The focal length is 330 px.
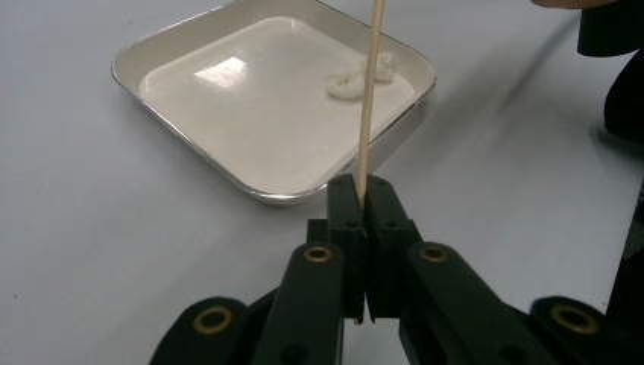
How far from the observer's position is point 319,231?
8.4cm

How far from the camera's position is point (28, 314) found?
0.400 feet

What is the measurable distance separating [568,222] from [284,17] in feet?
0.76

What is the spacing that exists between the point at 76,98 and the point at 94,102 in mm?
11

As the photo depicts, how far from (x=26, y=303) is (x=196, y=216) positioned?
6.8cm

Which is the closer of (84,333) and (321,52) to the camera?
(84,333)

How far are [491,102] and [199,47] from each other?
7.90 inches

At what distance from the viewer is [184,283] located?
0.13 metres

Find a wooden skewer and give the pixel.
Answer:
[368,107]

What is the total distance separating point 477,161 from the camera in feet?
0.62

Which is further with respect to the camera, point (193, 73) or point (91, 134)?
point (193, 73)

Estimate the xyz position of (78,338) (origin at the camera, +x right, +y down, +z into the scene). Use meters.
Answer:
(-0.089, 0.057, 0.119)

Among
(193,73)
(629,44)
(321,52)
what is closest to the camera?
(629,44)

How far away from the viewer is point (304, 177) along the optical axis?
16.9 centimetres

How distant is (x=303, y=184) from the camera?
0.17 meters

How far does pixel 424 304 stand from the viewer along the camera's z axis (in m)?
0.06

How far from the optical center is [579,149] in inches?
7.95

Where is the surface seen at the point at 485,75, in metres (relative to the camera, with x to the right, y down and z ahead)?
(0.119, -0.079, 0.240)
